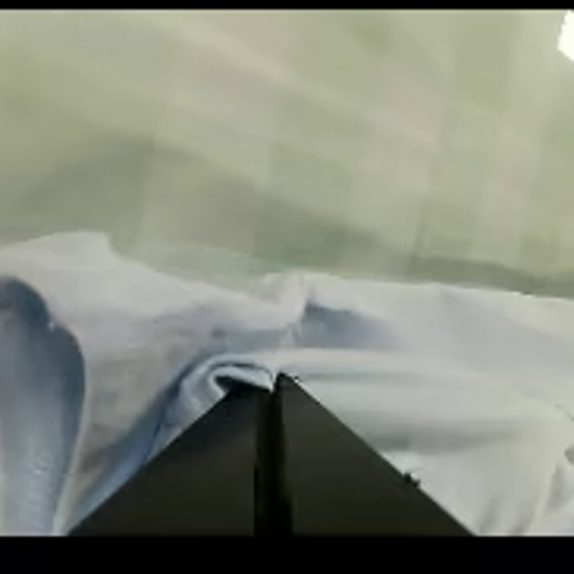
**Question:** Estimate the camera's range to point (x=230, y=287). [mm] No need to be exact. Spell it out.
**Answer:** two hundred fourteen millimetres

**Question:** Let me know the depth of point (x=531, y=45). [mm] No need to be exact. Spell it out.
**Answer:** three hundred ten millimetres

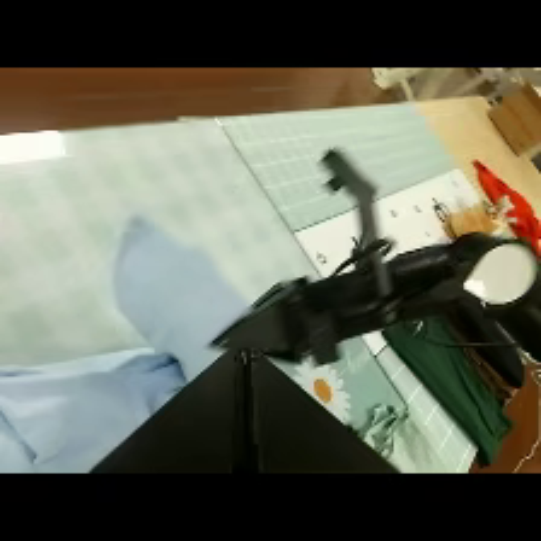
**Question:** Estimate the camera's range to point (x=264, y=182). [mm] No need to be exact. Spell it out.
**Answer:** one thousand seventy-four millimetres

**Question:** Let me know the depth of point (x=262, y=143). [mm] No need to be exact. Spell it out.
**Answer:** one thousand one hundred thirty-six millimetres

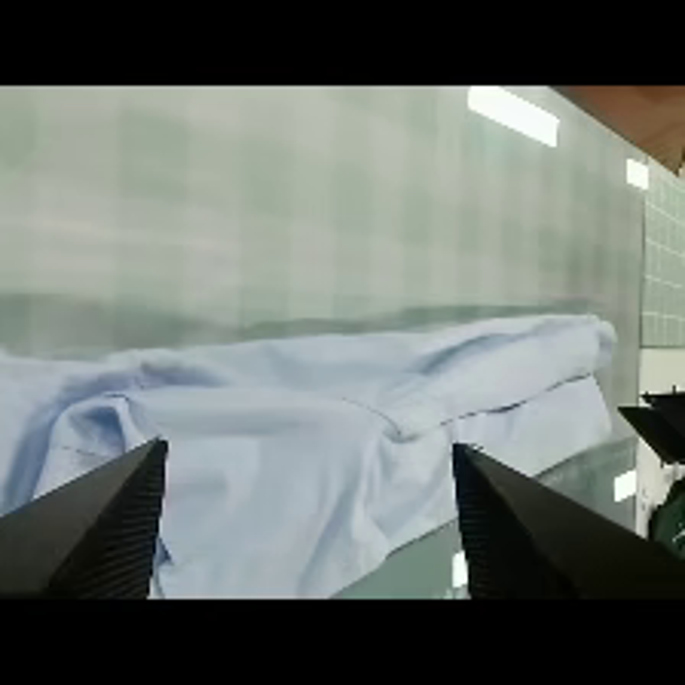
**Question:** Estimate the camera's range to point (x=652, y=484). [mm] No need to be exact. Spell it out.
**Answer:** nine hundred eighty-seven millimetres

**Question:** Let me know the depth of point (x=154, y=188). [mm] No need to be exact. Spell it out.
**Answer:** three hundred forty-three millimetres

